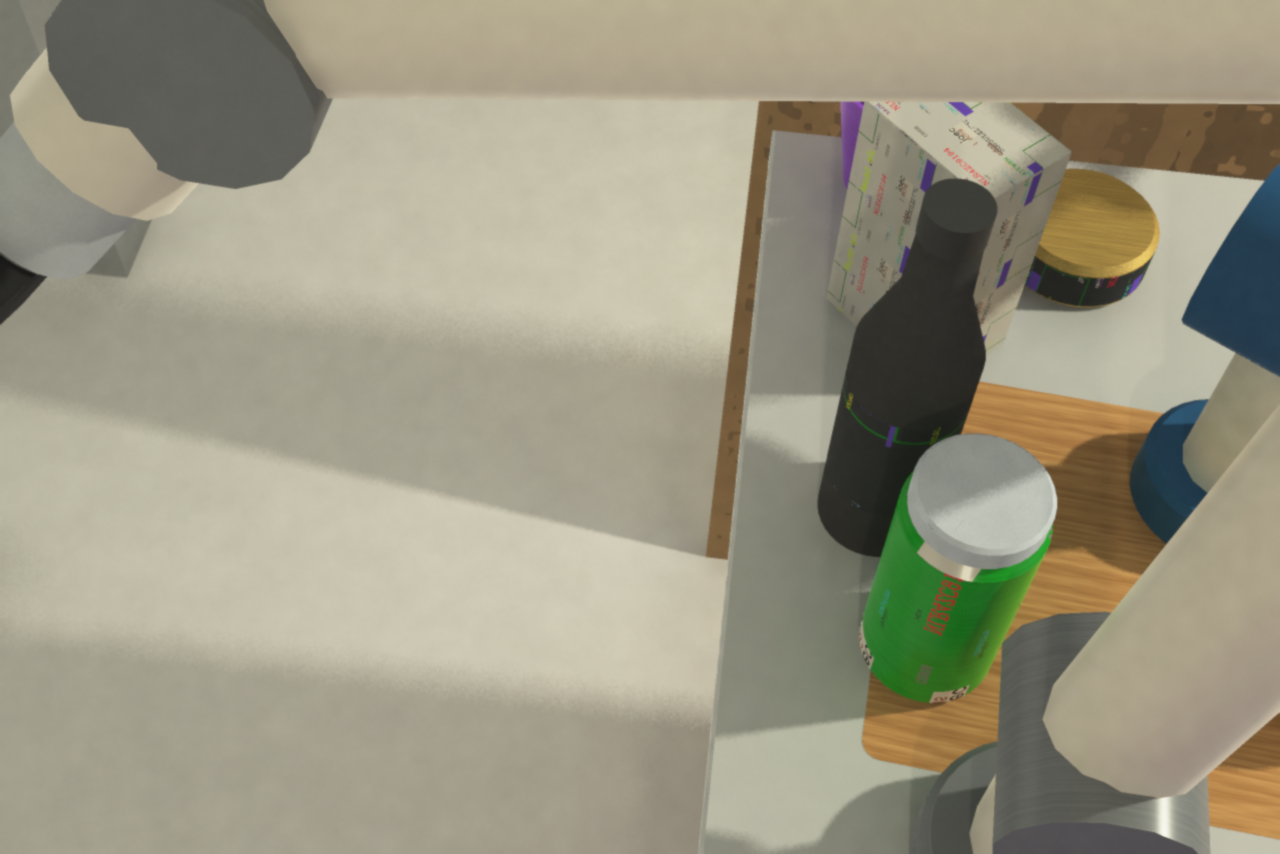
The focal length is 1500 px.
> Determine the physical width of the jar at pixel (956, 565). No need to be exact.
Somewhere near 0.06 m.
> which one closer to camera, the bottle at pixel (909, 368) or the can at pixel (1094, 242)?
The bottle, by the look of it.
